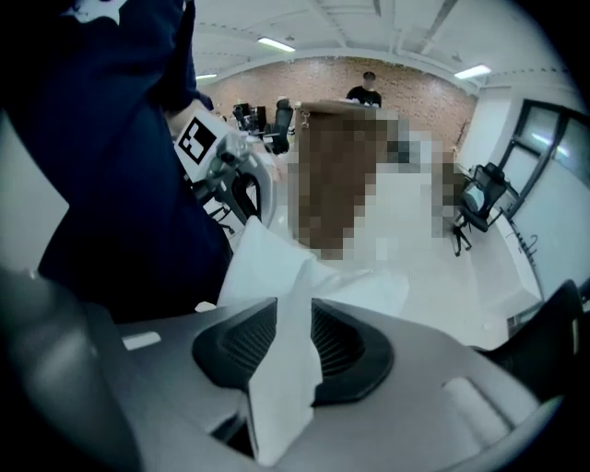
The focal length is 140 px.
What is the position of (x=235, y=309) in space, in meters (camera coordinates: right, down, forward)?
(-0.039, 0.052, 0.080)

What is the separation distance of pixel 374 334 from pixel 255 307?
2.98 inches

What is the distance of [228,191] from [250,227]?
7.1 centimetres

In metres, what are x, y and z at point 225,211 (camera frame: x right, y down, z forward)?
(-0.854, -0.226, 1.591)

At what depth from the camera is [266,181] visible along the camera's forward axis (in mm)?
188

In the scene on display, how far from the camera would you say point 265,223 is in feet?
0.682

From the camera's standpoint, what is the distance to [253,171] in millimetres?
185

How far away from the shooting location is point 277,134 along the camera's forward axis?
198.1 cm

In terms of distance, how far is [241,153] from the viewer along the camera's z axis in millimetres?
168

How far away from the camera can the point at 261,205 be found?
0.198m

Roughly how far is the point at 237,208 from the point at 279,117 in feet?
8.444

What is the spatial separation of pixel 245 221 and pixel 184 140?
0.506ft

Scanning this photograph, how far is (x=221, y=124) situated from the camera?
142 millimetres

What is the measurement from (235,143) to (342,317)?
0.217 meters

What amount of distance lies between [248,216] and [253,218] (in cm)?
1.5

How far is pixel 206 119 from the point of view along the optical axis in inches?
5.38

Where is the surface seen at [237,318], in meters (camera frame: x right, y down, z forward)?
(-0.033, 0.050, 0.068)

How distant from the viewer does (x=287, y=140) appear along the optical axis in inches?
81.99
